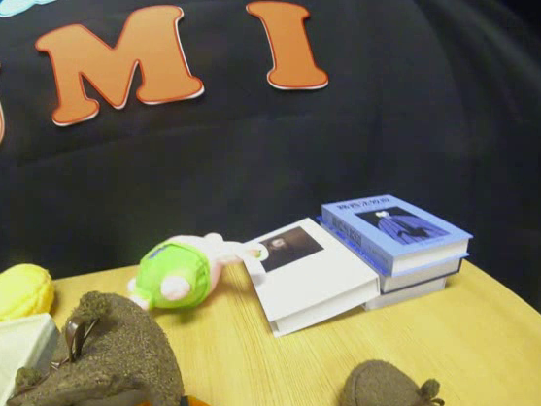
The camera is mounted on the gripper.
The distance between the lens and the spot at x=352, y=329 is three hundred ninety millimetres.
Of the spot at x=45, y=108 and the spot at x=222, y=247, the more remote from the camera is the spot at x=45, y=108.
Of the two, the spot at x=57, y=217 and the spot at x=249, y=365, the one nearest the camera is the spot at x=249, y=365.
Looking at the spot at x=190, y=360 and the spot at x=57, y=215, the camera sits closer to the spot at x=190, y=360.
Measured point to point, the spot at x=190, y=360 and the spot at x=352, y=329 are two hundred nineteen millimetres apart.
